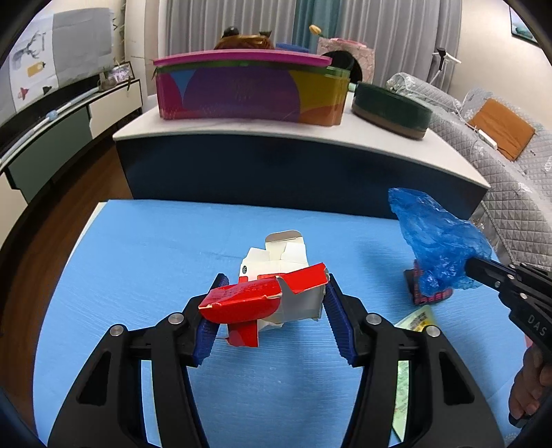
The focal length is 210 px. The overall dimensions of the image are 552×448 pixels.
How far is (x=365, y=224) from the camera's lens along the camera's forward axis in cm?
26.4

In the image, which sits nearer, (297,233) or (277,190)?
(297,233)

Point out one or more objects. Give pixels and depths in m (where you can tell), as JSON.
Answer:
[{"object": "colourful box", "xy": [248, 93], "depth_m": 0.204}, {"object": "blue mat", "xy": [137, 262], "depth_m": 0.193}, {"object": "dark green round tin", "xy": [390, 106], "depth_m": 0.245}, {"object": "quilted grey sofa", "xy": [510, 165]}, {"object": "white table", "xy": [396, 148], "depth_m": 0.221}]

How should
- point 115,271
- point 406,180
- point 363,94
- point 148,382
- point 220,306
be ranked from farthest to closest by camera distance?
1. point 363,94
2. point 406,180
3. point 115,271
4. point 148,382
5. point 220,306

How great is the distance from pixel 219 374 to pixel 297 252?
0.392ft

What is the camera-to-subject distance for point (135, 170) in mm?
234

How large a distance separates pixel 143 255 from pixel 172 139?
13.5 cm

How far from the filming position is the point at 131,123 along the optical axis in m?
0.226

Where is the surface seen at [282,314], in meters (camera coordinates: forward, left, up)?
(0.110, -0.004, -0.050)

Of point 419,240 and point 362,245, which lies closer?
point 419,240

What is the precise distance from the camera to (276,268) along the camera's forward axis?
0.156 metres

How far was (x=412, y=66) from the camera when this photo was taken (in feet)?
4.384

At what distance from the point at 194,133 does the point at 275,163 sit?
0.322 ft

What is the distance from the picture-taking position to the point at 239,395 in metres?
0.123

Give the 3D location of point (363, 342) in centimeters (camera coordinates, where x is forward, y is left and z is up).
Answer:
(6.6, -3.3, -4.4)

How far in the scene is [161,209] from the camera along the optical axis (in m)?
0.251

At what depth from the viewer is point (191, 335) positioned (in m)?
0.069

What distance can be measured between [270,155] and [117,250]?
21.2 cm
